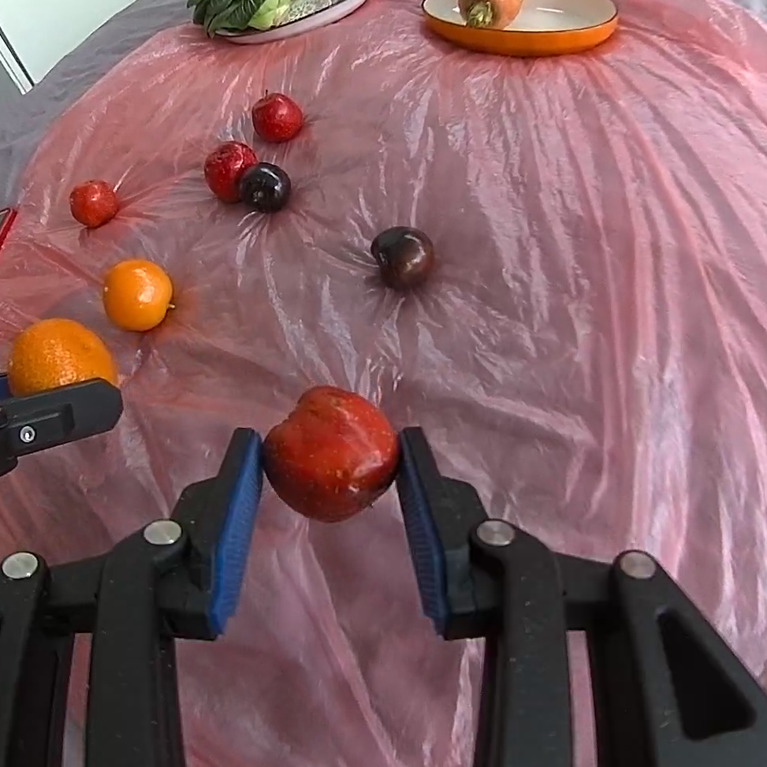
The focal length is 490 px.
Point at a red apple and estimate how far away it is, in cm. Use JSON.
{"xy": [330, 460], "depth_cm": 10.4}
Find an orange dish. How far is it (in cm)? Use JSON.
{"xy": [562, 16], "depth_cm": 31.6}
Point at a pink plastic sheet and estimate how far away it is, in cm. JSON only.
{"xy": [637, 346], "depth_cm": 15.8}
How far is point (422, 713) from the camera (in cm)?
11.3
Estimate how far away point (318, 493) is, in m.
0.105
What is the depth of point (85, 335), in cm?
16.7
